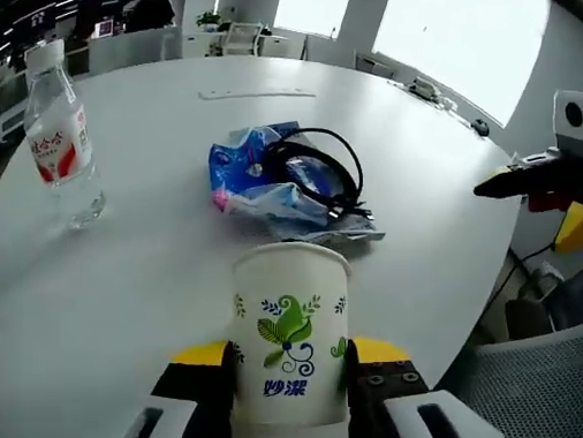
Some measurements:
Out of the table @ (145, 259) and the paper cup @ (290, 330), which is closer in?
the paper cup

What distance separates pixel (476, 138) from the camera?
96.1 cm

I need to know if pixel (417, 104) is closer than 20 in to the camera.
no

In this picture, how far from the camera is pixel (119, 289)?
14.6 cm

